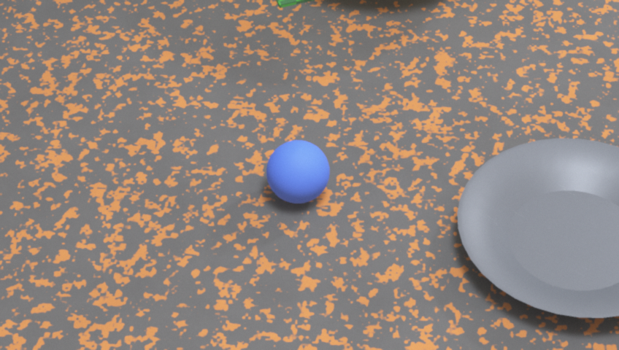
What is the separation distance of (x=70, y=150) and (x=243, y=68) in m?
0.14

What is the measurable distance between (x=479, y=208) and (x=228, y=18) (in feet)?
0.85

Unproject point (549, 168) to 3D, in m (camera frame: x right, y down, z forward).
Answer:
(0.153, -0.004, 0.887)

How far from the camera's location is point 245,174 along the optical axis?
0.90m

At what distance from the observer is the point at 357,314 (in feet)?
2.70

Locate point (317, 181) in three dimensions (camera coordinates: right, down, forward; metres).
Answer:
(0.005, 0.004, 0.861)

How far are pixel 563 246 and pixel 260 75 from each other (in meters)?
0.25

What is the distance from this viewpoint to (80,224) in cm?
87.5

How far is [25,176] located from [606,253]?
1.220 ft

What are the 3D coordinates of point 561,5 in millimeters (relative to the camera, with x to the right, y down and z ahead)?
(184, -124, 1017)

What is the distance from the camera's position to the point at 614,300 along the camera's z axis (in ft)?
2.66

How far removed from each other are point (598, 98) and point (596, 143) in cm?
6.7

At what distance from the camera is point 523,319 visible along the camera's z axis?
0.82 m

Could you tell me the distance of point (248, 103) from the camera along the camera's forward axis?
94.9 centimetres

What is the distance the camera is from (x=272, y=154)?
2.855ft

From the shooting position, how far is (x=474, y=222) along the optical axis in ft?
2.79

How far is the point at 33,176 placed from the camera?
2.967ft

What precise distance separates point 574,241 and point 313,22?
26.8cm
